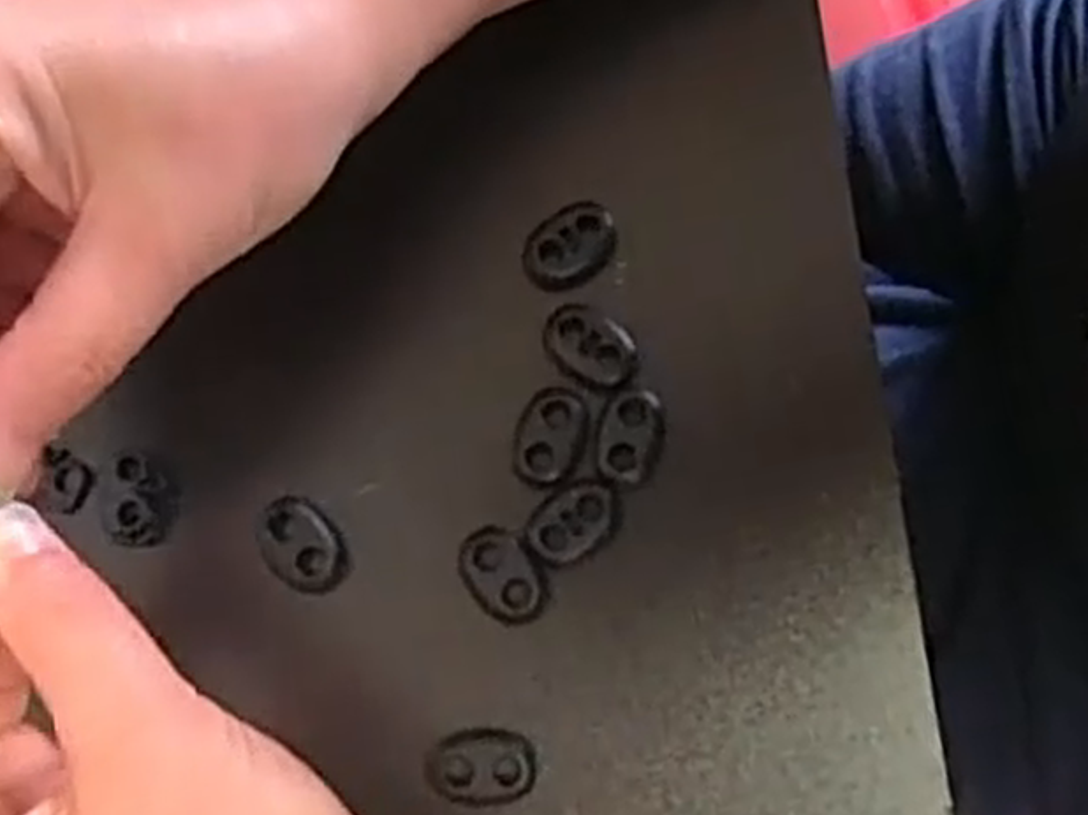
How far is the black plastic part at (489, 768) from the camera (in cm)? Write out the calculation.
Edges: (425, 768), (538, 768)
Real size ≈ 2.4 cm
Size in the image = 538 - 425 = 113 px
Focal length ≈ 1370 px
Distance = focal length · real size / size in the image = 1370 · 2.4 / 113 = 29.1 cm
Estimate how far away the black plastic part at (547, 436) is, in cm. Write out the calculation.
Edges: (552, 384), (552, 487)
Real size ≈ 2.3 cm
Size in the image = 487 - 384 = 103 px
Distance = focal length · real size / size in the image = 1370 · 2.3 / 103 = 30.6 cm
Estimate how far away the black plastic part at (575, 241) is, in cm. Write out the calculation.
Edges: (523, 244), (618, 244)
Real size ≈ 2.2 cm
Size in the image = 618 - 523 = 95 px
Distance = focal length · real size / size in the image = 1370 · 2.2 / 95 = 31.7 cm
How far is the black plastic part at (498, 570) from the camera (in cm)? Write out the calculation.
Edges: (474, 531), (533, 621)
Real size ≈ 2.3 cm
Size in the image = √((533 - 474)² + (621 - 531)²) = 108 px
Distance = focal length · real size / size in the image = 1370 · 2.3 / 108 = 29.2 cm
